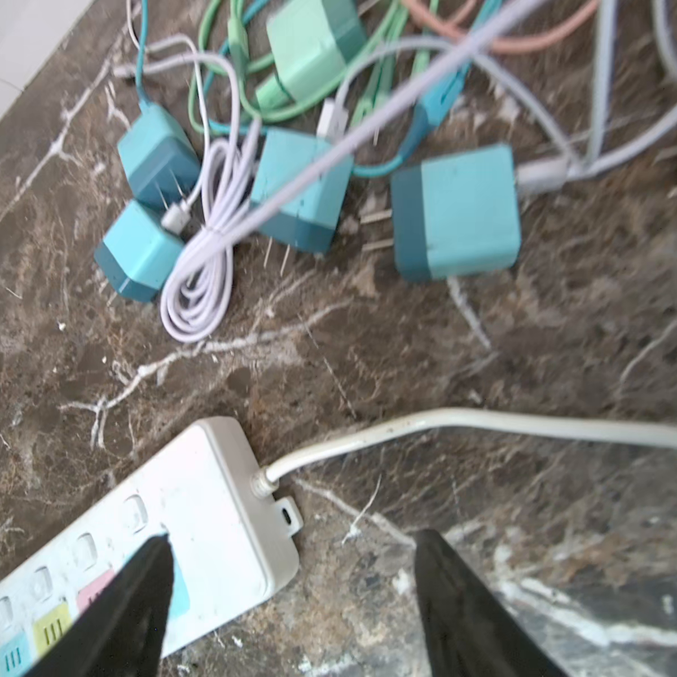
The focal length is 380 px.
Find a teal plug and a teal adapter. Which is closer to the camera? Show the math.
Teal plug: at (138, 250), depth ≈ 22.5 cm
Teal adapter: at (454, 196), depth ≈ 14.4 cm
Comparison: 14.4 < 22.5
Closer to the camera: teal adapter
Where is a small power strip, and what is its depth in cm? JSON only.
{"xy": [187, 497], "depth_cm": 17.8}
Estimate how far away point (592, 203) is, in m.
0.15
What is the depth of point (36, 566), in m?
0.22
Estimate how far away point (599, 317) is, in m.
0.14
